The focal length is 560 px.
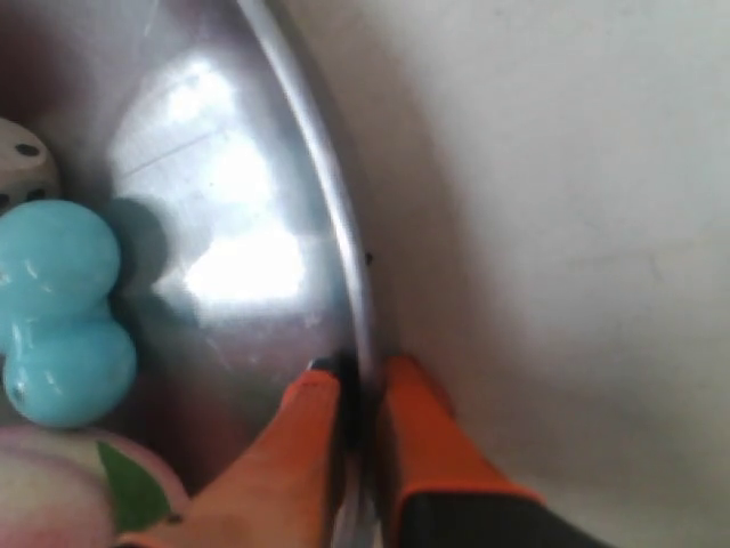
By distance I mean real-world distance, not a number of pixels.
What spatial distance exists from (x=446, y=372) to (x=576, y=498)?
3.3cm

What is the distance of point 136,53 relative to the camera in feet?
0.421

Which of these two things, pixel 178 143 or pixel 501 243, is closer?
pixel 501 243

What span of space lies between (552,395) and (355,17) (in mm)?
81

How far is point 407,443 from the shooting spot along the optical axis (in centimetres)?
8.2

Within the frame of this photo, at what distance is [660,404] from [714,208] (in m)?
0.035

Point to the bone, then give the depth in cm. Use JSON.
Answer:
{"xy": [63, 309], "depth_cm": 12.7}

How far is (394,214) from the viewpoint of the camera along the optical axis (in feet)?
0.373

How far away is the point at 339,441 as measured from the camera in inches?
3.28

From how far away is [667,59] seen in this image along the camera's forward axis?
0.088 metres

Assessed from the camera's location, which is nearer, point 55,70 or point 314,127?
point 314,127

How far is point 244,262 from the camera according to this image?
12.8 cm

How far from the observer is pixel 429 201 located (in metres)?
0.110

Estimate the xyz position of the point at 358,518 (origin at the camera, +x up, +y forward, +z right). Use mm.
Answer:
(-50, 106, -1)

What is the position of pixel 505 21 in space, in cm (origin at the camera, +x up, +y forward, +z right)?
(4.0, 9.7, 2.4)

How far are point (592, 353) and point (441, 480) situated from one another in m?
0.044

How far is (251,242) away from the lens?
0.126 m

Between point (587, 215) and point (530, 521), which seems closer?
point (530, 521)
